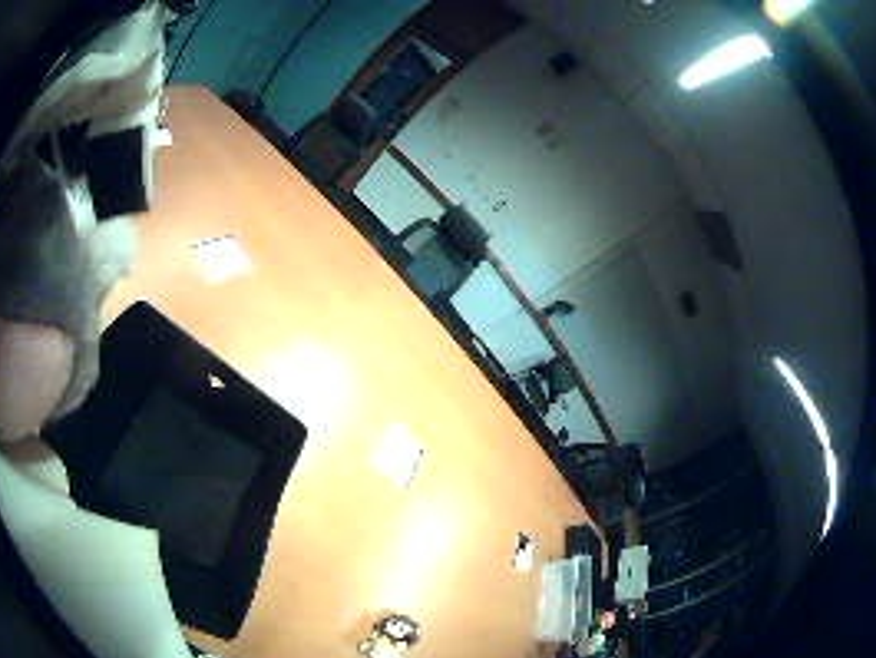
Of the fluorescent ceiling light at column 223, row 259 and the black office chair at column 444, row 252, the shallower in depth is the fluorescent ceiling light.
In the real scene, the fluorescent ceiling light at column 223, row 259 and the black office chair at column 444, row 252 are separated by 1.098 m, point to point.
